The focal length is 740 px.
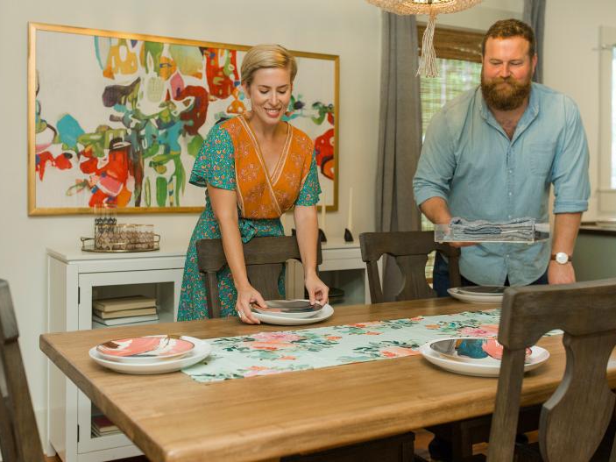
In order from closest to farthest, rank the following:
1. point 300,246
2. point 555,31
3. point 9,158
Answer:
1. point 300,246
2. point 9,158
3. point 555,31

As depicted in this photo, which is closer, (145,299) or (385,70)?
(145,299)

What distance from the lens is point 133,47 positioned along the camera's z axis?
3.41 m

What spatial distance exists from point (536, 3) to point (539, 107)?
2328 mm

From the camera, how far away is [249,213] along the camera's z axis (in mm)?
2460

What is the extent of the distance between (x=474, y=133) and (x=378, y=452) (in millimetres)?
1297

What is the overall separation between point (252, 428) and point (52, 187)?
240cm

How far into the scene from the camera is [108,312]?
3.05 m

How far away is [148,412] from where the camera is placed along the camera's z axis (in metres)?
1.24

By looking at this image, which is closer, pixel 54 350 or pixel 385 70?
pixel 54 350

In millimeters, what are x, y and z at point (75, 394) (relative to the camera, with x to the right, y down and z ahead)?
(-937, 657, 2961)

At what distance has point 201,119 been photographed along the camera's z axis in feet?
11.8

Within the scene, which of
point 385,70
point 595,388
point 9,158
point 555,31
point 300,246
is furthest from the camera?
point 555,31

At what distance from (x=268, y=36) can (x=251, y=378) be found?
2.67 metres

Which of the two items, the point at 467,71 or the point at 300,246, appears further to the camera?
the point at 467,71

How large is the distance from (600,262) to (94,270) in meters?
3.17

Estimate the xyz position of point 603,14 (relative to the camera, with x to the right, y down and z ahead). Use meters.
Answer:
(2.06, -1.51, 5.20)

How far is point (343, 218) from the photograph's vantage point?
409 cm

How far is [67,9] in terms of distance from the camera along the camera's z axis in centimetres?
328

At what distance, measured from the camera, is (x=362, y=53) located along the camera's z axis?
161 inches

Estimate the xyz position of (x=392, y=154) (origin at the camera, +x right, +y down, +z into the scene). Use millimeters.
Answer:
(465, -417, 4047)

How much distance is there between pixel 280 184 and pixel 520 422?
1.06 meters

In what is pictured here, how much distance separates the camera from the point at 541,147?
2637 mm
